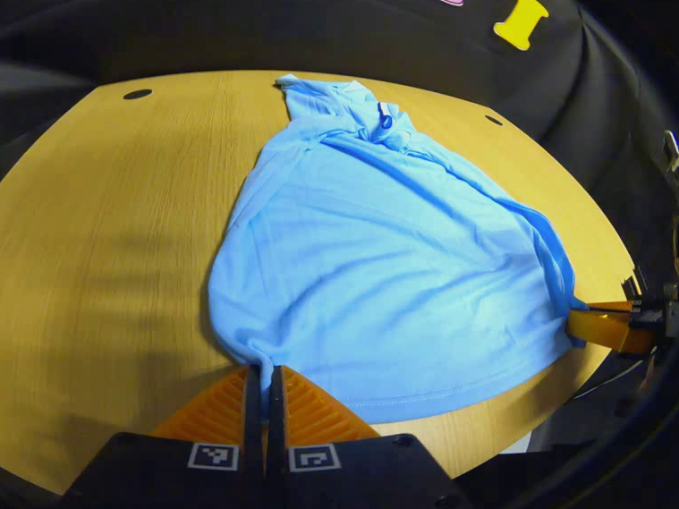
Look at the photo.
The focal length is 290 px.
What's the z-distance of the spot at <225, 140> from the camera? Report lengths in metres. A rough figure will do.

0.27 metres

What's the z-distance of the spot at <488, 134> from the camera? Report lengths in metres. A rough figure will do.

0.51 metres

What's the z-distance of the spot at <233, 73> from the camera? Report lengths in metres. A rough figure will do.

0.41 metres

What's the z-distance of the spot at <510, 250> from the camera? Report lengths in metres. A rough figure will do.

0.27 metres

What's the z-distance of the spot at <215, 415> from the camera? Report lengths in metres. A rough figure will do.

0.08 metres

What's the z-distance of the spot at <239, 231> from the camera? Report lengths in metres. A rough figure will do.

0.19 metres

